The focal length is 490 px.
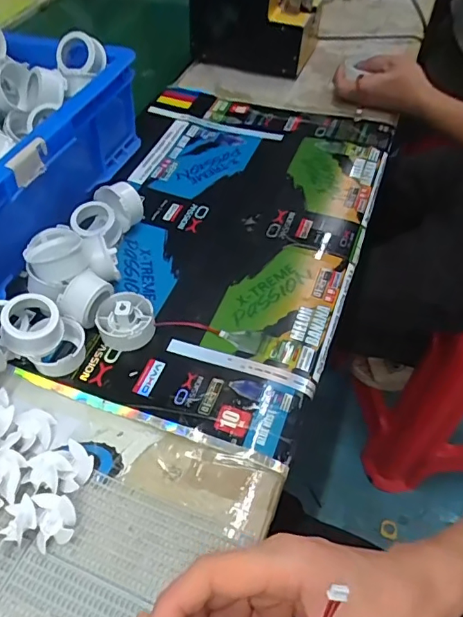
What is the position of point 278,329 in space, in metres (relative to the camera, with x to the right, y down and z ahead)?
(0.043, 0.021, 0.469)

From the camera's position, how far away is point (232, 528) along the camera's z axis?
1.157 feet

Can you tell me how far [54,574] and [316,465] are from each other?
85.0 cm

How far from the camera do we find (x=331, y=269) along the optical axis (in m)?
0.522

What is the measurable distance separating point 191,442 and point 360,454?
826mm

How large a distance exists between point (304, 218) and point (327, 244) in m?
0.047

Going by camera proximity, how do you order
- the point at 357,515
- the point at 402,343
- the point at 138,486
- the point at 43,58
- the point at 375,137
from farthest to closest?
the point at 357,515
the point at 402,343
the point at 375,137
the point at 43,58
the point at 138,486

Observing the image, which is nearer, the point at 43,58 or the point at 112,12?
the point at 43,58

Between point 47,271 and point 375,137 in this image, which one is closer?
point 47,271

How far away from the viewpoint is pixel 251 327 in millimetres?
474

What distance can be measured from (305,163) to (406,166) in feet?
1.140

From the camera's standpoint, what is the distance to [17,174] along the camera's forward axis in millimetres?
439

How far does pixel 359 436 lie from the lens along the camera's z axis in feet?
3.664

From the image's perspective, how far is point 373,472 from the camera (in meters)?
1.109

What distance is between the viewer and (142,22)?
3.925ft

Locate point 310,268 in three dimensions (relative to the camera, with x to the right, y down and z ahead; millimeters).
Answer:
(81, -41, 522)

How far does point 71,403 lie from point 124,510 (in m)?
0.110

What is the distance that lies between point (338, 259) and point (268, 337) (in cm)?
12.7

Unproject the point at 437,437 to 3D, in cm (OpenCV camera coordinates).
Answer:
(39.5, 25.0, 97.1)

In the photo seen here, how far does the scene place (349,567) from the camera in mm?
228

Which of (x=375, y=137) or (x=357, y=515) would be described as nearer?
(x=375, y=137)

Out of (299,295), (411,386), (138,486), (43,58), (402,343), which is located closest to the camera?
(138,486)

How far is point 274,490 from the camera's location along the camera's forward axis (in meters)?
0.373
